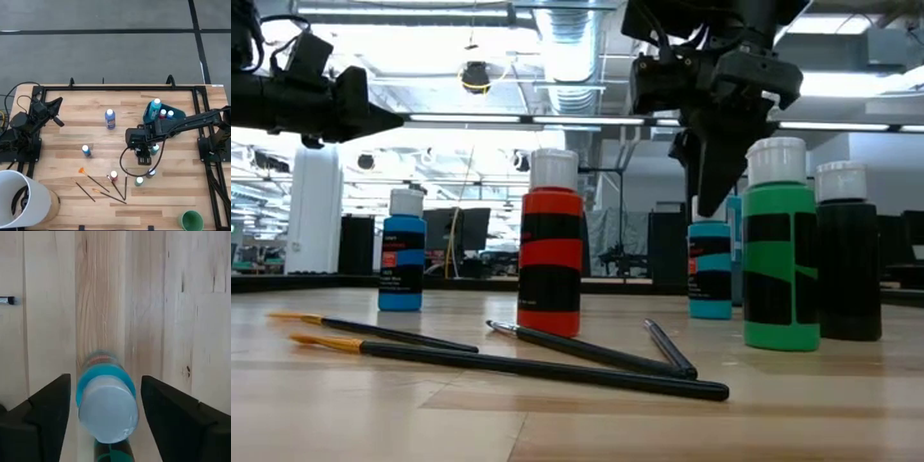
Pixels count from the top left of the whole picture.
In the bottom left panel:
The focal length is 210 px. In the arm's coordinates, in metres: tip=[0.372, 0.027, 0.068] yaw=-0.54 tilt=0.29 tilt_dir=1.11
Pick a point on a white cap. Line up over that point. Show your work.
White cap: at (106, 403)
Spot straight below the gripper: (107, 382)
Error right in the image ≈ -0.002 m
Error up in the image ≈ -0.005 m
Image right, in the arm's axes = (cos(yaw), sin(yaw)) = (cos(-0.54), sin(-0.54)) = (0.858, -0.514)
Image up, in the arm's axes = (-sin(yaw), cos(yaw)) = (0.514, 0.858)
Move = error right × image right + error up × image up = -0.002 × (0.858, -0.514) + (-0.005) × (0.514, 0.858) = (-0.004, -0.003) m
Target = tip + move = (0.372, 0.027) + (-0.004, -0.003) = (0.368, 0.024) m
Length of the move = √((-0.004)² + (-0.003)²) = 0.005 m
Already lined up (within 0.02 m)? 0.005 < 0.02, so yes
